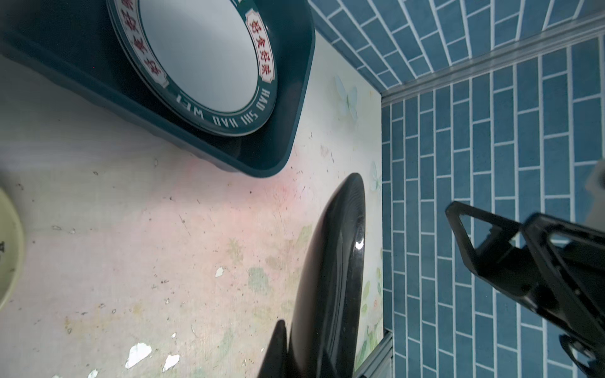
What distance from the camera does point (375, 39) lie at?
484 mm

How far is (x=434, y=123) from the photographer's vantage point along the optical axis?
2.015 feet

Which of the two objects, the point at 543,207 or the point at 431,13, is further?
the point at 543,207

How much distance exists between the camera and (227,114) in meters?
0.240

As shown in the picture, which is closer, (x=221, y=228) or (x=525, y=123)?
(x=221, y=228)

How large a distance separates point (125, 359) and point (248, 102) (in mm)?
278

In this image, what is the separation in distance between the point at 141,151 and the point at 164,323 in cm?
16.4

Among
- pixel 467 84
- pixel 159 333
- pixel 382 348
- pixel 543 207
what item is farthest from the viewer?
pixel 382 348

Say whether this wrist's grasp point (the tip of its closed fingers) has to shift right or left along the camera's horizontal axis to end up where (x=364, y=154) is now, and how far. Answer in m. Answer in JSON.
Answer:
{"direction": "right", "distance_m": 0.179}

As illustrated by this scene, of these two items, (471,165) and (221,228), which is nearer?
(221,228)

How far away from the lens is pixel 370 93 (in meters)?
0.596

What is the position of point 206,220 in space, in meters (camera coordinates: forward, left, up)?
(0.250, 0.107, -0.024)

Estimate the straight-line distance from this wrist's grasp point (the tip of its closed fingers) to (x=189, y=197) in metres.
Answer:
0.191

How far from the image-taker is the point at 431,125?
2.030 ft

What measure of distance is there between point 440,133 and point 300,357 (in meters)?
0.710

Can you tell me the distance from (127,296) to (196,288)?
0.063 metres

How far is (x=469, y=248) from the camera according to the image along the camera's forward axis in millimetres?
208

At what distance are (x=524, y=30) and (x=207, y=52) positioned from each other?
0.664 metres

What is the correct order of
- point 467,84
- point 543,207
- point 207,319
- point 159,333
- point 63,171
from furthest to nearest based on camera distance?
point 467,84 > point 543,207 > point 207,319 > point 159,333 > point 63,171

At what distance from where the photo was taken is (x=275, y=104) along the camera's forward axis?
28.9cm

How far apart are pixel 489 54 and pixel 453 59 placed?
0.248 ft

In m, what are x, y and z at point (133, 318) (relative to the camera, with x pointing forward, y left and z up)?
(0.198, 0.154, -0.106)

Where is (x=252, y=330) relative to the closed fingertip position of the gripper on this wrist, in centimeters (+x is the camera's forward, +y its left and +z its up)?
(20.1, 6.3, -12.3)

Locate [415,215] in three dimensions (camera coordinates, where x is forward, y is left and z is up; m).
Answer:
(0.656, -0.366, -0.051)

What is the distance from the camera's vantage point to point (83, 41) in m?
0.173

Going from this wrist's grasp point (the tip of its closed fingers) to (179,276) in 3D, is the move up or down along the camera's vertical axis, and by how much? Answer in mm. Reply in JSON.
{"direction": "down", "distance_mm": 28}

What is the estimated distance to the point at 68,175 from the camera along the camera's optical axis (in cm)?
16.7
